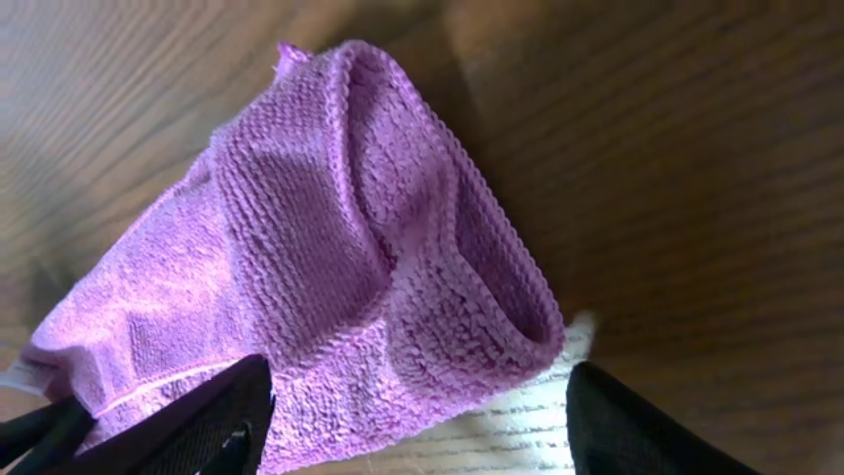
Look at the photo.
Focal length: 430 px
Horizontal centring requires the white tag at (28,376) to move toward the right.
From the jaws, the cloth at (326,255) is off to the left as seen in the photo.
Camera depth of the cloth at (326,255) relative to the white tag at (28,376): closer.
Vertical direction in the photo, the white tag at (28,376) to the cloth at (326,255): up.
